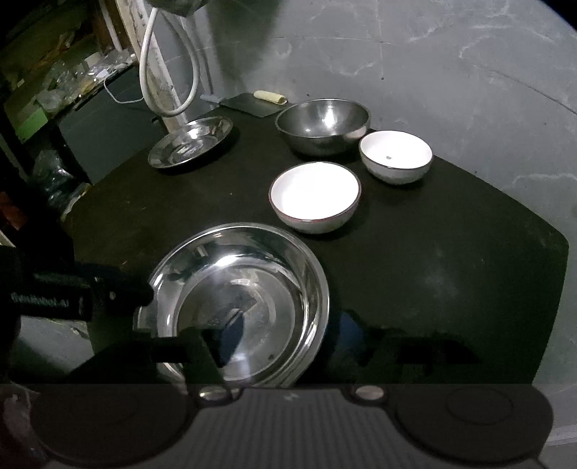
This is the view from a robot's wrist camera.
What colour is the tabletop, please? Black
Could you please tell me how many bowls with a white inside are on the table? Two bowls
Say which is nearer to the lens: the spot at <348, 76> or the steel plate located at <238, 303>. The steel plate located at <238, 303>.
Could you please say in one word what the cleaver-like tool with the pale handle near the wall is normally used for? Cutting
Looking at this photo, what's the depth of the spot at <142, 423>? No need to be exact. 4 cm.
